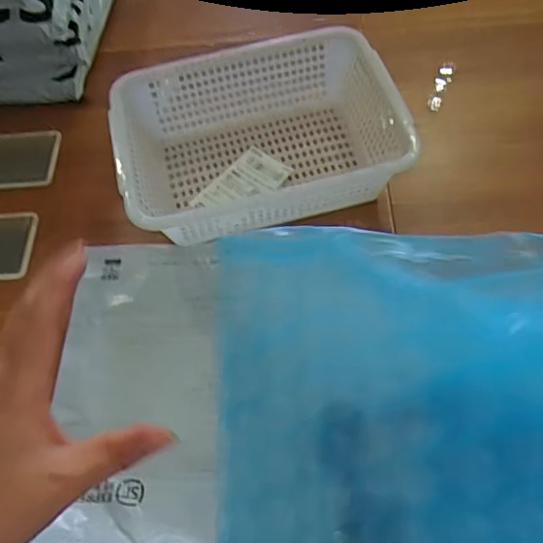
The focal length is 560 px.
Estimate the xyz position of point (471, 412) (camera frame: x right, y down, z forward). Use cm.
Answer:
(10.8, 7.6, 30.0)

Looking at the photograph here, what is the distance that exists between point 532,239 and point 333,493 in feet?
0.66

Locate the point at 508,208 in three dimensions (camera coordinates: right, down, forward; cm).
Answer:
(32.1, -8.5, 75.5)

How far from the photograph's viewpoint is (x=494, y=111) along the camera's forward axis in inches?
31.51

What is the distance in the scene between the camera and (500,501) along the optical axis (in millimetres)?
290

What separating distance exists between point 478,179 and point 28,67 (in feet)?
2.20

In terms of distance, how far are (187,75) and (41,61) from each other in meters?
0.23

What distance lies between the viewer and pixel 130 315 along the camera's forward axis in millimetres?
668

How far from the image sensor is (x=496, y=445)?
0.945 feet

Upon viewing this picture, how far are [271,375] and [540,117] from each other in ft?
1.99

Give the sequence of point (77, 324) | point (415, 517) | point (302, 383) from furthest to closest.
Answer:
point (77, 324), point (302, 383), point (415, 517)

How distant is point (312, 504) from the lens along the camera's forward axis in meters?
0.37

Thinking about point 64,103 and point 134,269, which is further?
point 64,103

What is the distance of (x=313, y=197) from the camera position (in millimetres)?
695

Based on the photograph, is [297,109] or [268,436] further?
[297,109]

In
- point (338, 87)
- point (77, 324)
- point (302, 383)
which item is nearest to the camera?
point (302, 383)

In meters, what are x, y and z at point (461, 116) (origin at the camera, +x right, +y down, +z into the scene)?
(0.277, -0.226, 0.815)

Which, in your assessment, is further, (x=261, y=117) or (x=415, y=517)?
(x=261, y=117)

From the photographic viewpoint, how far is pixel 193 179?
2.530 ft

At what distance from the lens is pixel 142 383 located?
0.62 meters

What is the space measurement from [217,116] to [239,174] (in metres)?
0.11

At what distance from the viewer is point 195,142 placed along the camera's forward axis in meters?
0.82

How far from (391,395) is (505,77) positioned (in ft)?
2.11
